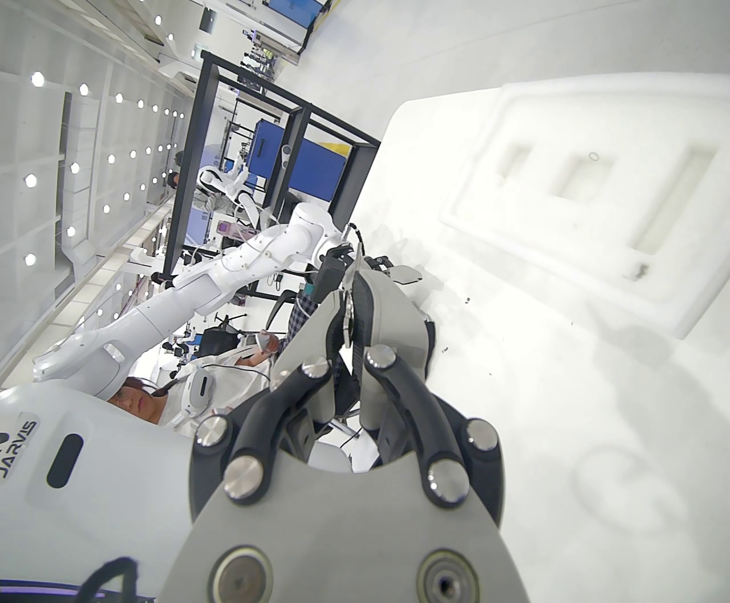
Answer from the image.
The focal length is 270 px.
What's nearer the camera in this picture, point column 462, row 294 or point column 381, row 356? Should be point column 381, row 356.
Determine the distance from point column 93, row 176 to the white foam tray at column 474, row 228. That's roughly 545.5 centimetres.
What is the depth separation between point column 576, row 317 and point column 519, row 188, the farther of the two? Looks like 5.0 centimetres.
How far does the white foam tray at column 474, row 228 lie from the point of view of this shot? 36.8 centimetres from the camera.
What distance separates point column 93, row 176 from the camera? The camera is 371.8 centimetres from point column 93, row 176.
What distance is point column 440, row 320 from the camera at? 43.6 centimetres, roughly.
